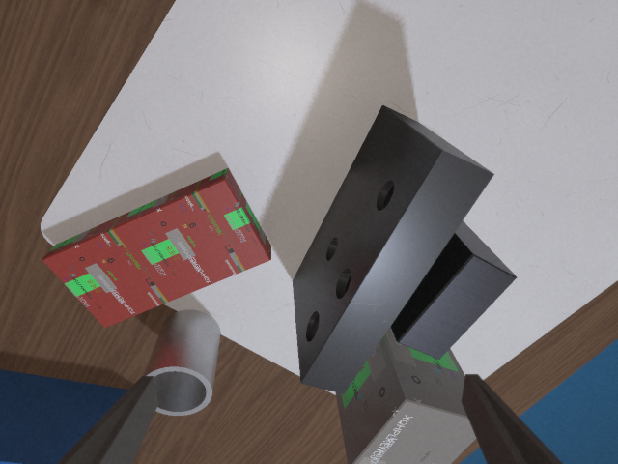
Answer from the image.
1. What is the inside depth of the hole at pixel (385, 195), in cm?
0.4
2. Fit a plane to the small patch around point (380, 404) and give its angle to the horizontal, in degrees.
90
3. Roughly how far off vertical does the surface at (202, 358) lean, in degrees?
1
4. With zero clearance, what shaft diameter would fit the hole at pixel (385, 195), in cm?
1.6
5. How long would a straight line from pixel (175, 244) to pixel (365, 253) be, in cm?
12.5
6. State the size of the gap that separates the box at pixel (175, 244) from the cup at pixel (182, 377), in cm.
2.1
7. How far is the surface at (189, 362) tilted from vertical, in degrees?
0
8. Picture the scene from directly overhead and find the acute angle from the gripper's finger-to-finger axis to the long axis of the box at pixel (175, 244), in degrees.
22
